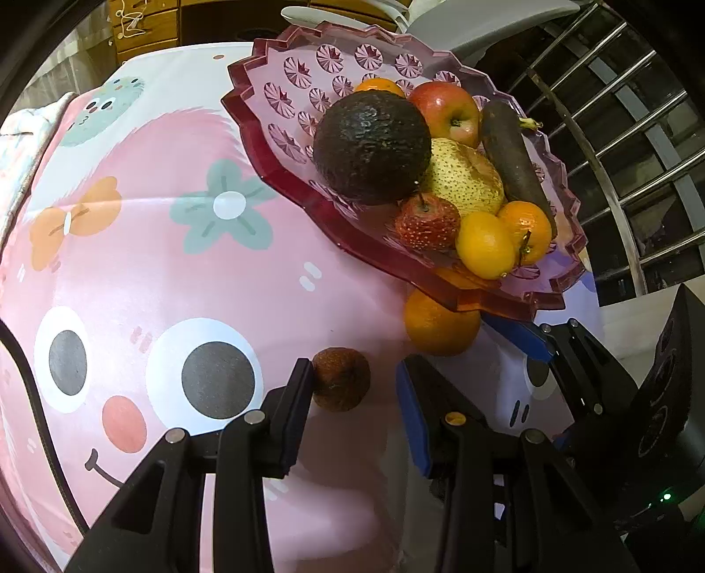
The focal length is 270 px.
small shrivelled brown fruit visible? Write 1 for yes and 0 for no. 1
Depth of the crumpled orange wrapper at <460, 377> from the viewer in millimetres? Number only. No crumpled orange wrapper visible.
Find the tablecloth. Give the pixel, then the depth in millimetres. <176, 273>, 131 millimetres
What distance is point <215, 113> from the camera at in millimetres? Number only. 162
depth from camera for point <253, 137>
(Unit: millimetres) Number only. 89
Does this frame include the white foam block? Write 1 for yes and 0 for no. 0
